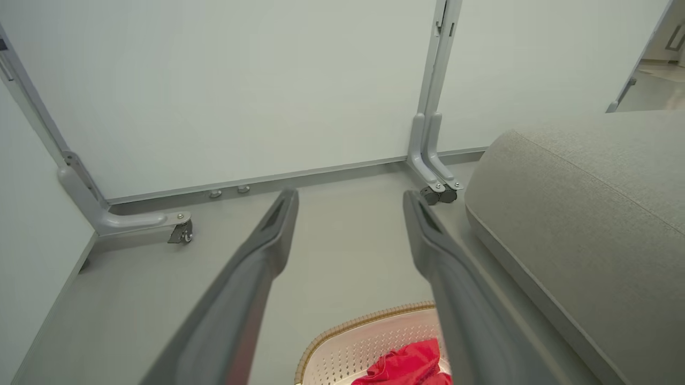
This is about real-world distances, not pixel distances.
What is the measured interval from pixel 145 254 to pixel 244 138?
1.290 ft

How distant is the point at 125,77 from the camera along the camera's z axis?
0.56 metres

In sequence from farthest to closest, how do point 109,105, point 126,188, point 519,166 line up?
point 126,188
point 109,105
point 519,166

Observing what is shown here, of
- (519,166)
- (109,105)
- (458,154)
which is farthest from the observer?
(458,154)

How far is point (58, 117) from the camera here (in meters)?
0.55

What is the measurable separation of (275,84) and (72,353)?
2.327 ft

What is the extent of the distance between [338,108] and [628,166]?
620 millimetres

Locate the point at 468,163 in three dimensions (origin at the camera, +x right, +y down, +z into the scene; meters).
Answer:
(0.497, -0.077, 1.044)

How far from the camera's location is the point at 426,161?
3.040 feet

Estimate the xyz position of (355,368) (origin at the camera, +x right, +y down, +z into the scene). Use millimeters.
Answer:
(18, 312, 429)

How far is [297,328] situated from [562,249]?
50.9 centimetres

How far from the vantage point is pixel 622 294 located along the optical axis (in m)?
0.35

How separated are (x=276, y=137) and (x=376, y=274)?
458 mm

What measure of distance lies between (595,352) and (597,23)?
3.451 feet

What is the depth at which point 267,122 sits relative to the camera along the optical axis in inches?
28.11

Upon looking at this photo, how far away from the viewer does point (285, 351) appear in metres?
0.49

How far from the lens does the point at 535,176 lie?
480mm

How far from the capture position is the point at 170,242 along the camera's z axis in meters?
0.63

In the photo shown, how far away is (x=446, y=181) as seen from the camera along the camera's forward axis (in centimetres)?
84.6

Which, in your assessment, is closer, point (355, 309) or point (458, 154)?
point (355, 309)

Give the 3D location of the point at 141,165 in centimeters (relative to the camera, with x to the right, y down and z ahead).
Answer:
(-53.1, -4.4, 67.0)

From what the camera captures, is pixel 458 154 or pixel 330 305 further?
pixel 458 154

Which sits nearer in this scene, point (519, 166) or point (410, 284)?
point (519, 166)
